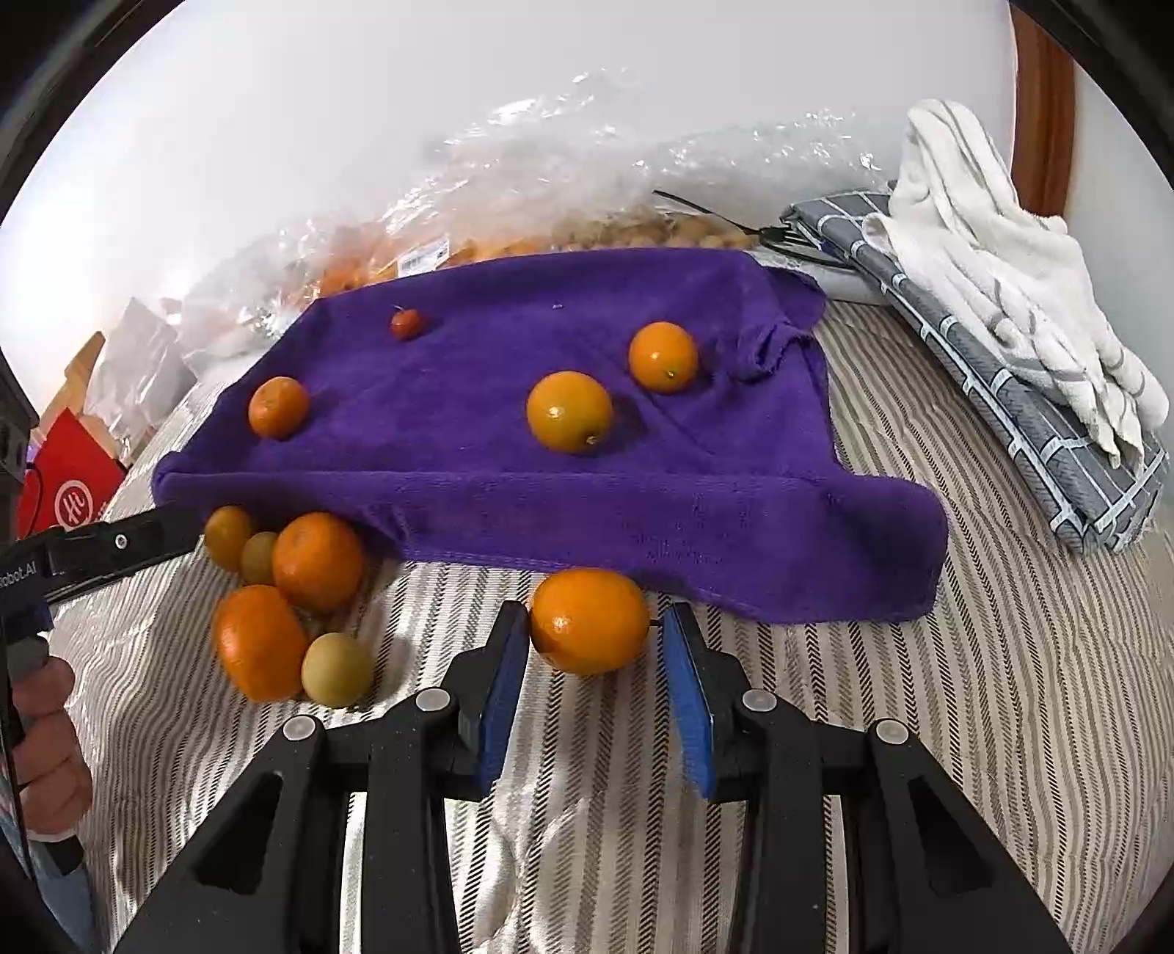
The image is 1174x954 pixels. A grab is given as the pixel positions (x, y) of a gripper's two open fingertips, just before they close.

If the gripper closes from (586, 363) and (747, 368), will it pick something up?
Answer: No

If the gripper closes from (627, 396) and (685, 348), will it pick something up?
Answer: Yes

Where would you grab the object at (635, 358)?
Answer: [[622, 404], [699, 346]]

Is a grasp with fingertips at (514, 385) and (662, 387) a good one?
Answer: No

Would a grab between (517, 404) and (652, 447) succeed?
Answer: Yes

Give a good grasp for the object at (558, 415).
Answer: [[495, 434], [657, 430]]

